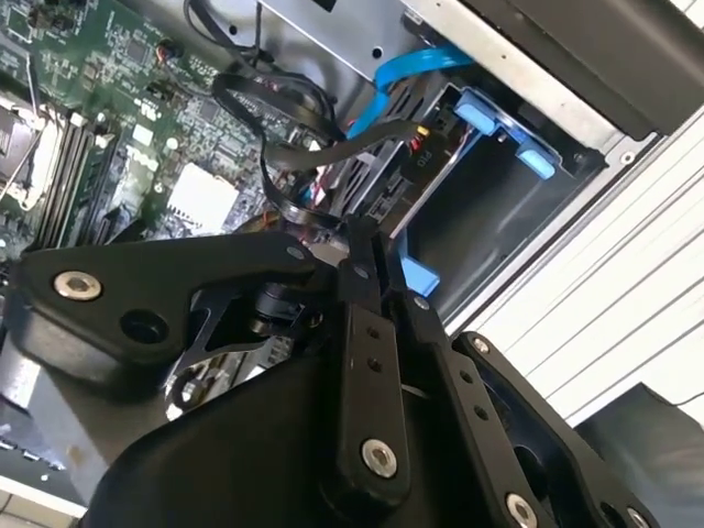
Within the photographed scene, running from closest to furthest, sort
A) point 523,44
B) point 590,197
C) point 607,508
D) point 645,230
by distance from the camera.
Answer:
point 607,508
point 523,44
point 590,197
point 645,230

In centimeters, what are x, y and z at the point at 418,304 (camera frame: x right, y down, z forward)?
(2.0, 1.2, 12.6)

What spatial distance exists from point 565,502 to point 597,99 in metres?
0.13

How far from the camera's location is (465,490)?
7.0 centimetres

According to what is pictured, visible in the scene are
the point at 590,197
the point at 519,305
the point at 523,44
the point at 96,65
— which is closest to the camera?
the point at 523,44

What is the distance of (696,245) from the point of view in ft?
1.14

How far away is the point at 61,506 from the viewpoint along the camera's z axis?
327 mm

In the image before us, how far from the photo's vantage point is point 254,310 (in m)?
0.11

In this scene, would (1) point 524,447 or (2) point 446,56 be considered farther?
(2) point 446,56

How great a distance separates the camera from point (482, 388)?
93 mm

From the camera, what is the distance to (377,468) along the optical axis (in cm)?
6.4

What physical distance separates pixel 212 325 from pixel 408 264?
0.410 feet

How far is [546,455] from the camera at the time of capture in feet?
0.31

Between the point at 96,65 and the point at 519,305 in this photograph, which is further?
the point at 519,305

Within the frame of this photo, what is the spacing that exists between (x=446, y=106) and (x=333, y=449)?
0.15m

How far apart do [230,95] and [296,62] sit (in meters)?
0.05

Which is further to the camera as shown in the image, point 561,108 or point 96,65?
point 96,65

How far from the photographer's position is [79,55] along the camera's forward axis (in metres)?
0.30

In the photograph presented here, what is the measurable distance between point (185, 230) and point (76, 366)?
1.039 ft

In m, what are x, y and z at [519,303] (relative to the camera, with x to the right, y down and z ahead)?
(0.153, 0.037, 0.392)

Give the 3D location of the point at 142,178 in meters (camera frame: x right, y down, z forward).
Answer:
(-0.166, -0.067, 0.346)

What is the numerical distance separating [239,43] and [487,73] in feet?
0.67

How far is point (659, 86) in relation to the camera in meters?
0.15
